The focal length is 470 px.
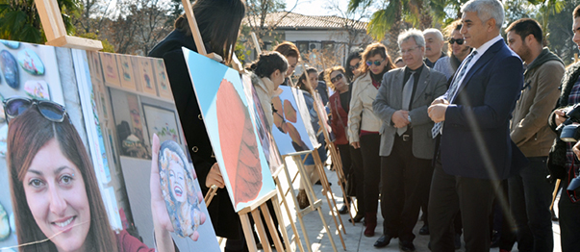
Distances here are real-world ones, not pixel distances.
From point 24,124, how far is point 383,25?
19815 mm

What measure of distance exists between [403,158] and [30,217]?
3.21 m

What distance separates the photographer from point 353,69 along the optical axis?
5416 mm

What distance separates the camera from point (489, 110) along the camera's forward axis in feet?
8.25

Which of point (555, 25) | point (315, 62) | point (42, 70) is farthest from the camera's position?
point (555, 25)

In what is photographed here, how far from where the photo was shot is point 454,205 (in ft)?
9.26

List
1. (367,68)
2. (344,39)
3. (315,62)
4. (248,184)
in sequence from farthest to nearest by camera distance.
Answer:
(344,39) → (315,62) → (367,68) → (248,184)

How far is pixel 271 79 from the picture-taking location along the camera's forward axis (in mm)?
3484

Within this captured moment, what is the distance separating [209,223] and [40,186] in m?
0.76

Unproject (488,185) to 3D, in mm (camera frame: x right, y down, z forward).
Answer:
(1121, 335, 2632)

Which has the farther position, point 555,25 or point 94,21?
point 555,25

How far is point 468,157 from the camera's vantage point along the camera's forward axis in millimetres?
2608

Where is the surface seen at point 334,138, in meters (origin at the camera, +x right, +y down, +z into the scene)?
(0.51, 0.14, 5.39)

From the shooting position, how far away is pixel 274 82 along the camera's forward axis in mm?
3478

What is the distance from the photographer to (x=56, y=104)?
1.14 m

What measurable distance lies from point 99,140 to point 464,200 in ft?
6.90

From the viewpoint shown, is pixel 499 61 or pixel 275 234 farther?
pixel 499 61

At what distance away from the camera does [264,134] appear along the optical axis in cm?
264

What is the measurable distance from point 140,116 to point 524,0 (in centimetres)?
1734

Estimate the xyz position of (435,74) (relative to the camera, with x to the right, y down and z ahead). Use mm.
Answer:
(1158, -410, 3731)

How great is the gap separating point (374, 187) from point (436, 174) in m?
1.50

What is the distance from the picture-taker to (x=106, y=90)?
4.37ft

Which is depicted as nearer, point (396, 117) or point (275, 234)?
point (275, 234)
